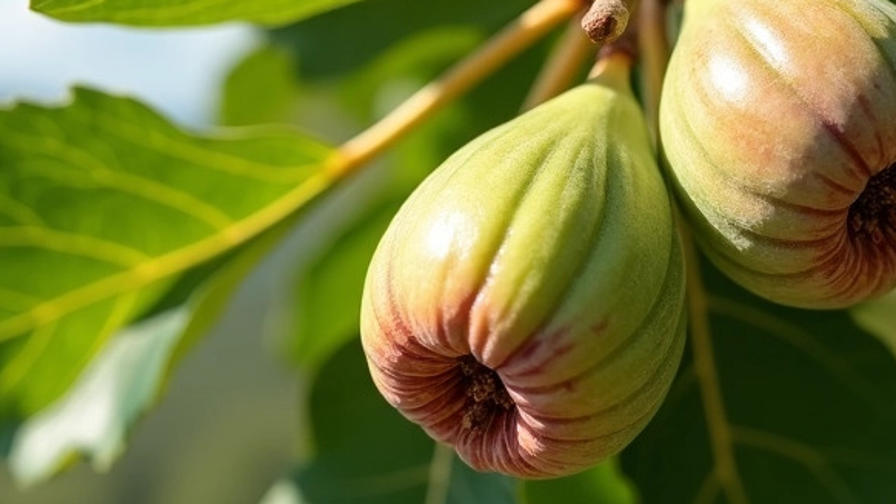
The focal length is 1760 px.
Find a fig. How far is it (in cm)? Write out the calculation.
Location: (533, 290)
Edge pixels: (473, 466), (604, 80)
Size in the image = sqrt((604 - 473)^2 + (466 - 80)^2) = 408 px
True size ≈ 4.9 cm
Depth = focal length * true size / size in the image = 1760 * 4.9 / 408 = 21.1 cm
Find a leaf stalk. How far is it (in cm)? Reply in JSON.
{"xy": [454, 82], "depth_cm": 29.1}
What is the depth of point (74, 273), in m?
0.323
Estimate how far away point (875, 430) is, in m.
0.289
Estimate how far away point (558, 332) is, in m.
0.208
